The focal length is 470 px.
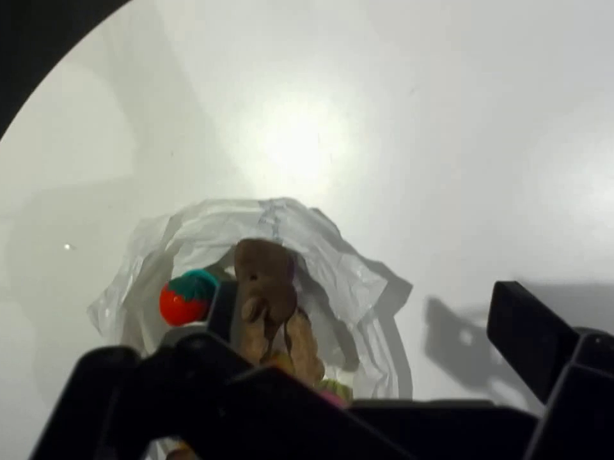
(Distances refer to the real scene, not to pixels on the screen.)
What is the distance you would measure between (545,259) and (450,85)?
18.1 cm

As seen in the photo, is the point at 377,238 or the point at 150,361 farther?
the point at 377,238

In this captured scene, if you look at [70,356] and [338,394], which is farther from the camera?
[70,356]

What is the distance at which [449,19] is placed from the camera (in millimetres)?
441

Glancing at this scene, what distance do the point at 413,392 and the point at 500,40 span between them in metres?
0.340

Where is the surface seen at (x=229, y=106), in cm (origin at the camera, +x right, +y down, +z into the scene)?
(-8.1, -12.9, 48.7)

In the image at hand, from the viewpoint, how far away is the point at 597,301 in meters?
0.432

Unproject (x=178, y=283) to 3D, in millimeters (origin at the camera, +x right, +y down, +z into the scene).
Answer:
(-116, 48, 416)

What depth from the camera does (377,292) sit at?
376 mm

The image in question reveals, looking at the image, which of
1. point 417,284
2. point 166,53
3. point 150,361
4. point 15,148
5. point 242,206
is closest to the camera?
point 150,361

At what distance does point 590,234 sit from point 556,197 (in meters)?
0.043

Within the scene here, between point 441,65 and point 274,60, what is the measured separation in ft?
0.529

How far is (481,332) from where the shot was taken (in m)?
0.452

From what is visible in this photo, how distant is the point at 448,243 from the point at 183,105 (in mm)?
307

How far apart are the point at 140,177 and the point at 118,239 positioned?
0.076 meters

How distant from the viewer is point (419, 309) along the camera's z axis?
0.462m

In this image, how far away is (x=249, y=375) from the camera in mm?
94

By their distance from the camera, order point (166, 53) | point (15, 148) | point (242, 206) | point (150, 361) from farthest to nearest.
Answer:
point (15, 148) > point (166, 53) > point (242, 206) > point (150, 361)

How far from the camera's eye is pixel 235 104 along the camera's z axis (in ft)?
1.593

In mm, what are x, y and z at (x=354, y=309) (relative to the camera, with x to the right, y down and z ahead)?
(37, 64, 379)

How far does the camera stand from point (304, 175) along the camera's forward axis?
47.6 cm

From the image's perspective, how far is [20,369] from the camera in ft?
1.848
